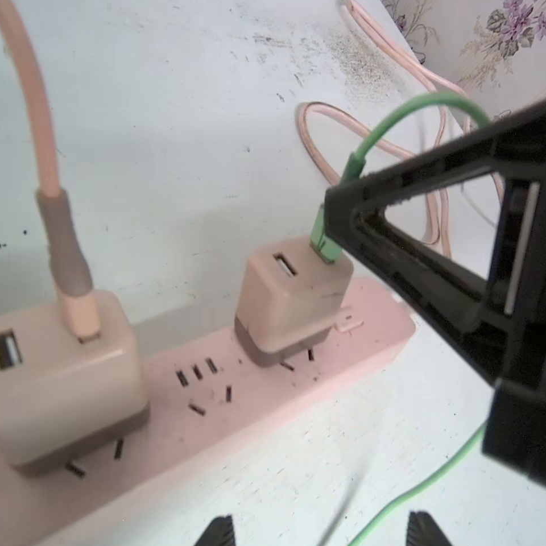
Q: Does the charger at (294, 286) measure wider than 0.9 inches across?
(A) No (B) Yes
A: (B)
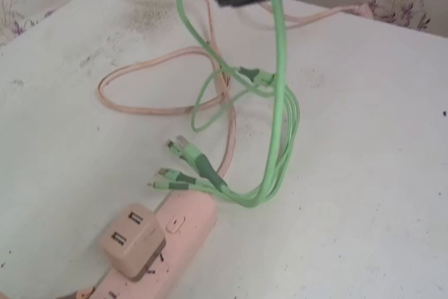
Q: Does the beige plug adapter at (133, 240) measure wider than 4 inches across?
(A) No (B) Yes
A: (A)
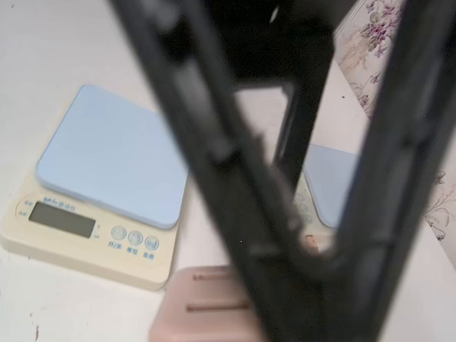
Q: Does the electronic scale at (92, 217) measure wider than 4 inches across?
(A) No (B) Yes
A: (B)
